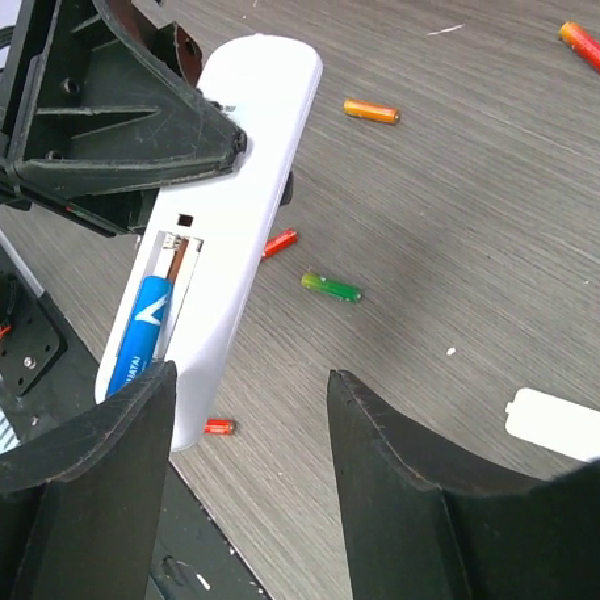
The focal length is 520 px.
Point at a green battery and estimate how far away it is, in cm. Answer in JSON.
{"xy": [317, 282], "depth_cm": 35.6}
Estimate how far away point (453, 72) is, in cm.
36.1
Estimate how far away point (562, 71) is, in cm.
32.7
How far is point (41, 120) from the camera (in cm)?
18.0
